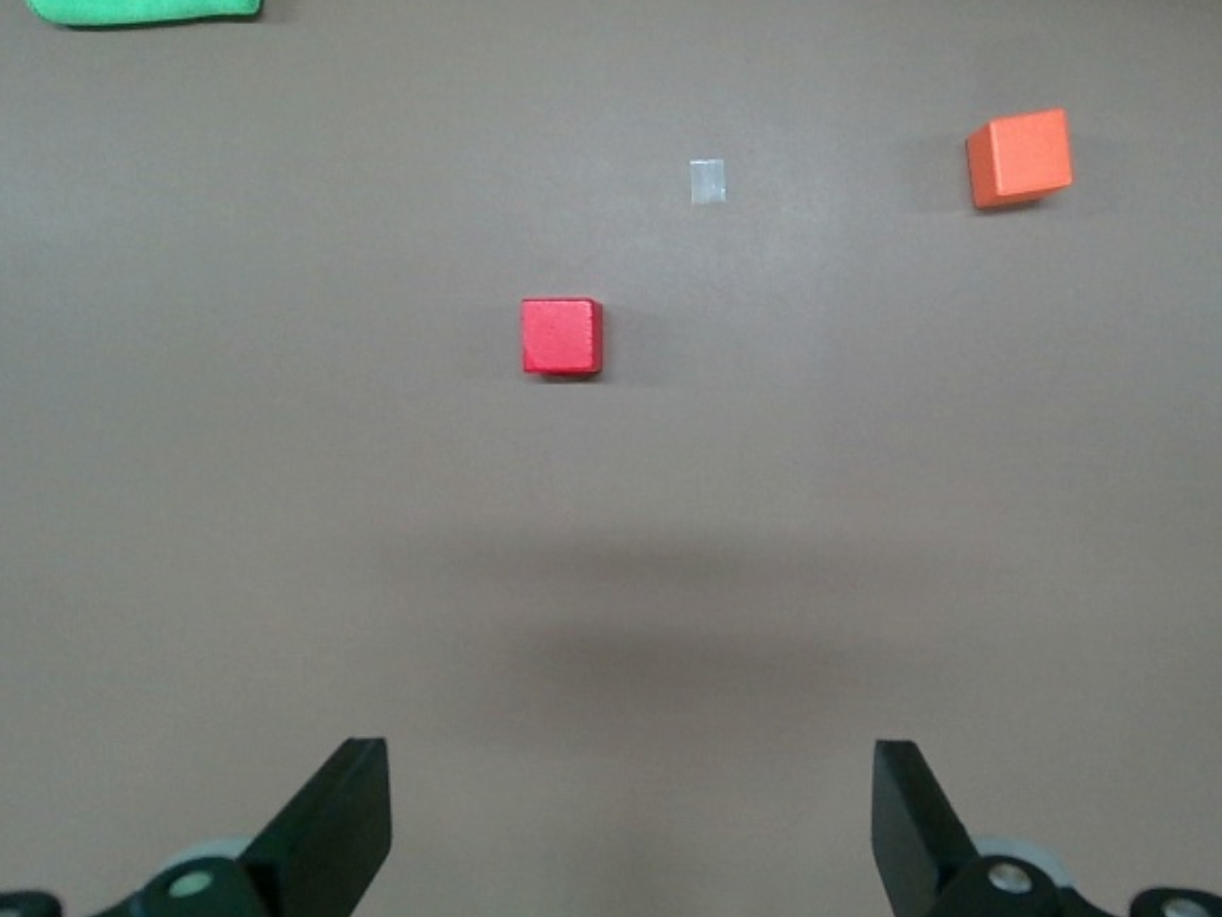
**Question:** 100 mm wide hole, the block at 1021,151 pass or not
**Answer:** Yes

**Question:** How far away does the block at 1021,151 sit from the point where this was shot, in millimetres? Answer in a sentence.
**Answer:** The block at 1021,151 is at a depth of 530 mm.

